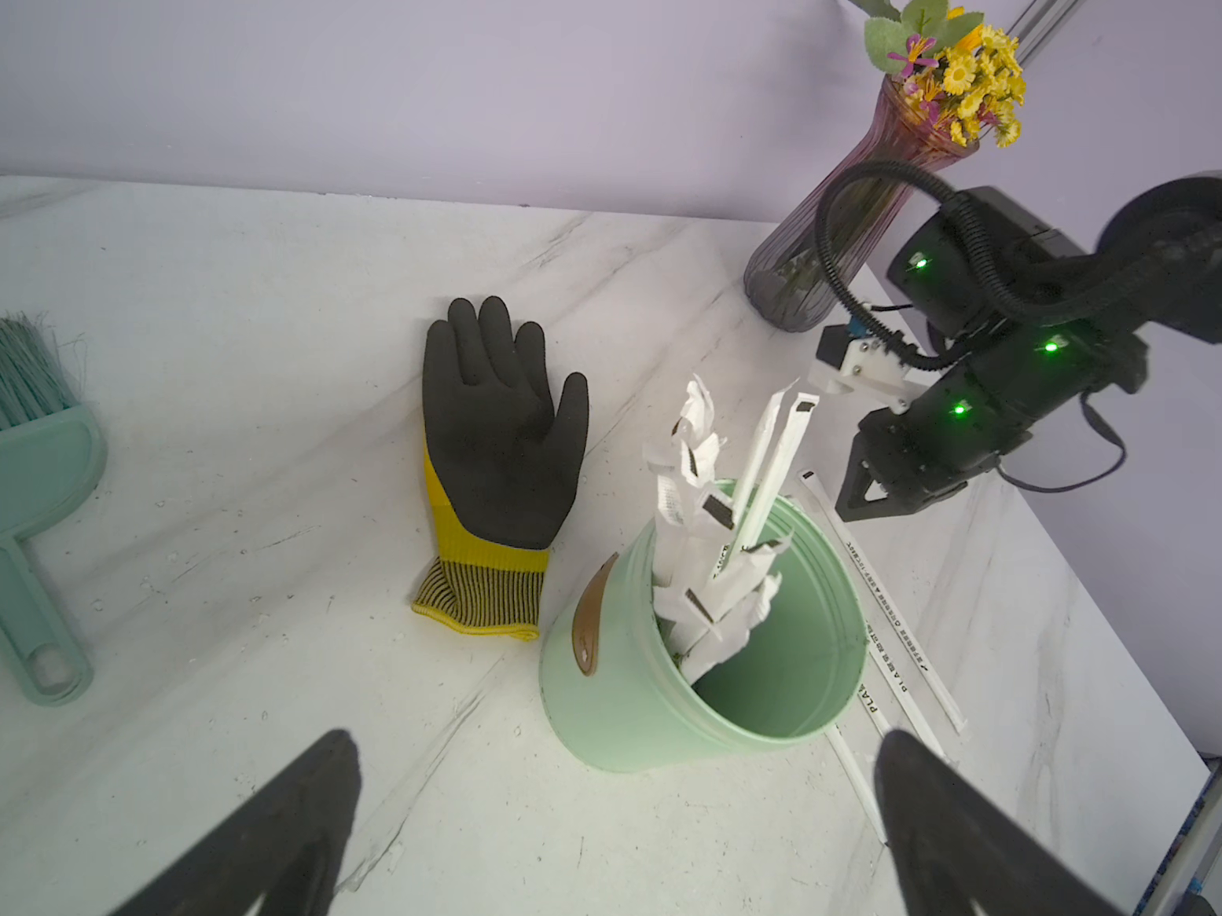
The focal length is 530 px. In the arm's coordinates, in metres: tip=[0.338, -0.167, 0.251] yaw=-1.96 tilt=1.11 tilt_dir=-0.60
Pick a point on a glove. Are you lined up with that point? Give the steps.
Glove: at (494, 437)
Going straight down, the gripper lands at: (456, 815)
Gap right in the image ≈ -0.013 m, ignoring height (the point only appears right of the landing spot because of the viewpoint)
Gap up in the image ≈ 0.205 m
Image right, in the arm's axes = (cos(yaw), sin(yaw)) = (cos(-1.96), sin(-1.96)) = (-0.379, -0.925)
Image up, in the arm's axes = (-sin(yaw), cos(yaw)) = (0.925, -0.379)
Move = gap right * image right + gap up * image up = -0.013 * (-0.379, -0.925) + 0.205 * (0.925, -0.379) = (0.195, -0.066) m
Goal = tip + move = (0.338, -0.167) + (0.195, -0.066) = (0.533, -0.233) m
Distance to move = sqrt(0.195^2 + (-0.066)^2) = 0.206 m
Lined up (within 0.02 m)? 0.206 >= 0.02, so no
